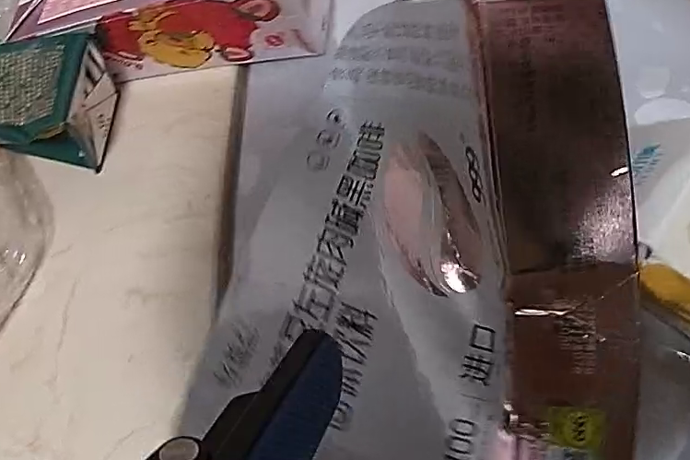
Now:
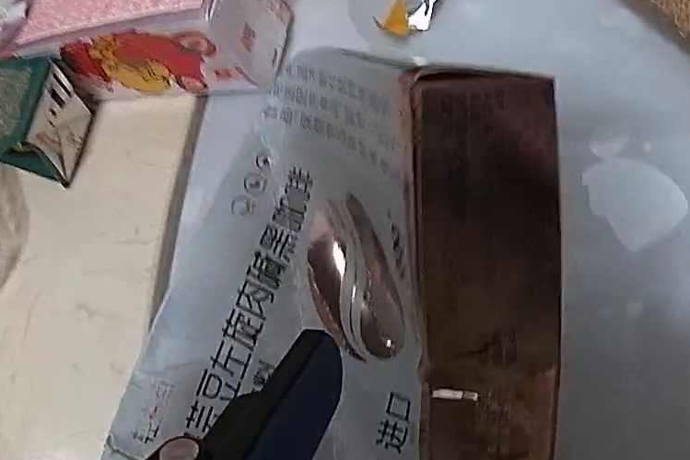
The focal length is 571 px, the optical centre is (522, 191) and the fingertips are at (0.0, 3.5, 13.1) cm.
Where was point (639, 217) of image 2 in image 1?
[686, 146]
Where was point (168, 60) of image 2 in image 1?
[218, 28]
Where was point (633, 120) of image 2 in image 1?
[670, 66]
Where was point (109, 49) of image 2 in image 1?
[154, 20]
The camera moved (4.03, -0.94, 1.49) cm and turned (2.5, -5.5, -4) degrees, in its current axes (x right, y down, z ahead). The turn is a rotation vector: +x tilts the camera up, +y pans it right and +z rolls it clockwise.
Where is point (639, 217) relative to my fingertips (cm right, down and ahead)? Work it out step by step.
In image 1: (686, 146)
Lens distortion: small
Without the rotation = (686, 146) rotated by (-2.5, 5.5, 4) degrees = (749, 184)
Parallax in x = 749 - 639 = 110 px
Pixels from centre = 749 - 522 = 227 px
Depth = (focal length * move right - pixels from centre * move ahead) / parallax = (571 * 4.03 - 227 * 1.49) / 110 = (2301.13 - 338.23) / 110 = 1962.9 / 110 = 17.8 cm
Right of the camera = (x - centre x) * depth / focal length = (639 - 522) * 17.8 / 571 = 3.6 cm
Down from the camera = (y - centre y) * depth / focal length = (217 - 191) * 17.8 / 571 = 0.8 cm
From the fingertips = (right, down, depth) - fingertips = (3.6, 0.8, 17.8) - (0.0, 3.5, 13.1) = (3.6, -2.7, 4.7) cm
Between the fingers? no
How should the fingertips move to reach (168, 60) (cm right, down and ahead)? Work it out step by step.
In image 1: (218, 28)
Lens distortion: too large to triangulate
Depth by eye ~ 17.0 cm
Right of the camera ~ -12.5 cm
Down from the camera ~ -4.6 cm
From the fingertips = (right, down, depth) - fingertips = (-12.5, -4.6, 17.0) - (0.0, 3.5, 13.1) = (-12.5, -8.1, 3.9) cm
Between the fingers? no
